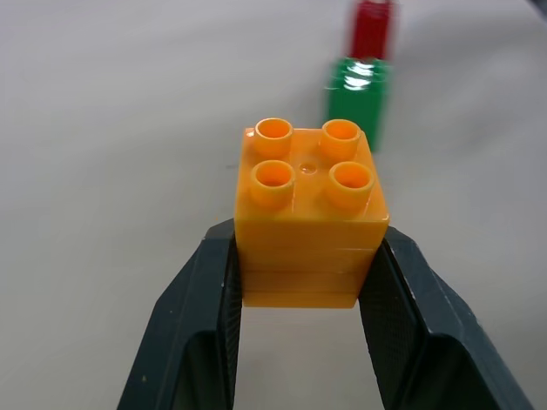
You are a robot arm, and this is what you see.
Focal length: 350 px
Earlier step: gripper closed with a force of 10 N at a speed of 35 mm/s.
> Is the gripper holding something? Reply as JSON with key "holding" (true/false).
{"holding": true}
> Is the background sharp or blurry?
Blurry
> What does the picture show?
A gripper with two dark fingers holds an orange toy block with four hollow studs above a pale surface, with a blurry green and red object behind it.
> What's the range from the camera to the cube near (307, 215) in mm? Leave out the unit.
74
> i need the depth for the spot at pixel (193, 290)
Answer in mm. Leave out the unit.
65
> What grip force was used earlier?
The gripper closed with a force of 10 N.
